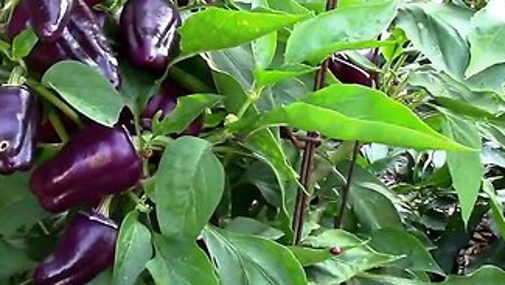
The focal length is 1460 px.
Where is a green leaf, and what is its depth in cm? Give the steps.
Pixel: (359, 119)
Edges: (260, 117), (468, 148)
Span in the image = √((468 − 260)² + (148 − 117)²) = 210 px
True span ≈ 16.0 cm
Depth = focal length × true span ÷ span in the image = 1460 × 16.0 ÷ 210 = 111.2 cm
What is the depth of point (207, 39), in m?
1.130
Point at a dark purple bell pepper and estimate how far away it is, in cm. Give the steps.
Pixel: (87, 168)
Edges: (34, 193), (134, 147)
Span in the image = √((134 − 34)² + (193 − 147)²) = 110 px
True span ≈ 8.5 cm
Depth = focal length × true span ÷ span in the image = 1460 × 8.5 ÷ 110 = 112.8 cm
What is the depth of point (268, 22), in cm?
108.7
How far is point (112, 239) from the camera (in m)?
1.155
